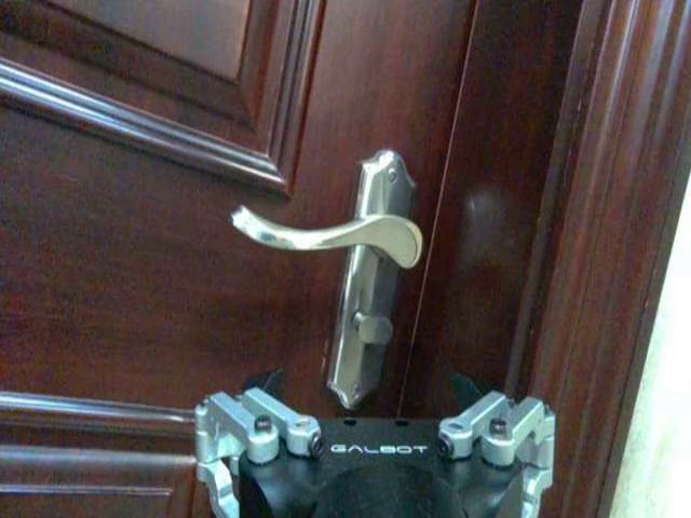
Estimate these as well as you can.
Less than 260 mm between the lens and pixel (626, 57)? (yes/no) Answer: Yes
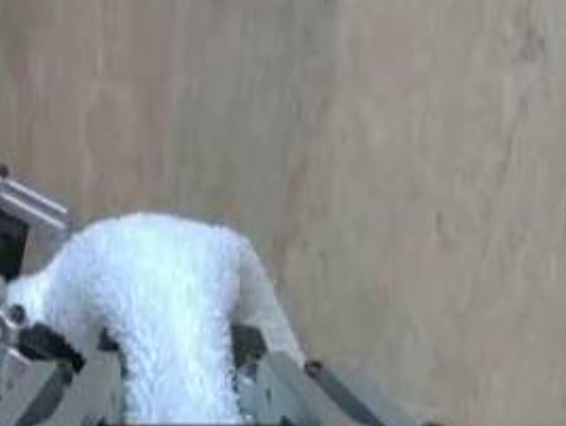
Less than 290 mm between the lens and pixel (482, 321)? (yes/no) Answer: No
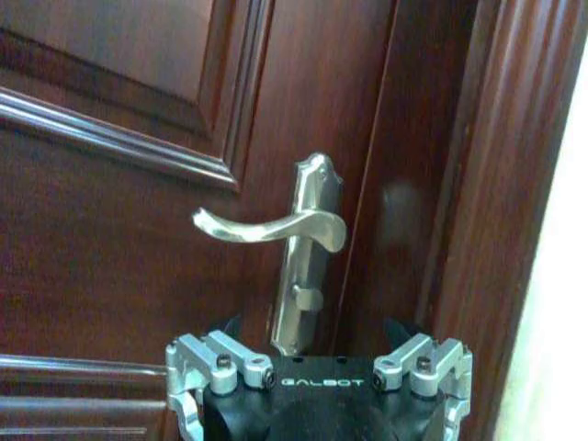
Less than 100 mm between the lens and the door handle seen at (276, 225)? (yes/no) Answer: No
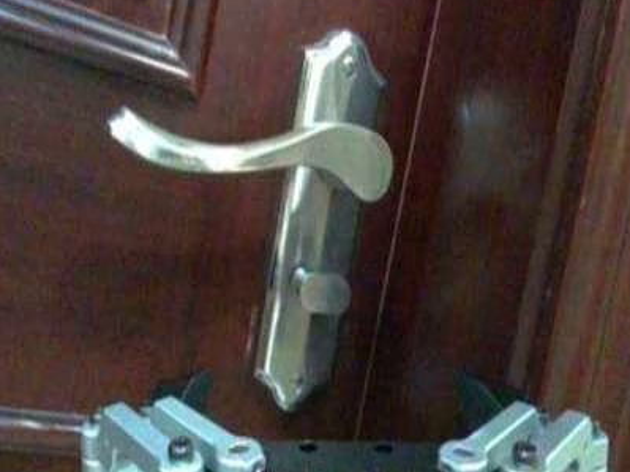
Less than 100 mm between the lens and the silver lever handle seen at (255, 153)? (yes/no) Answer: No
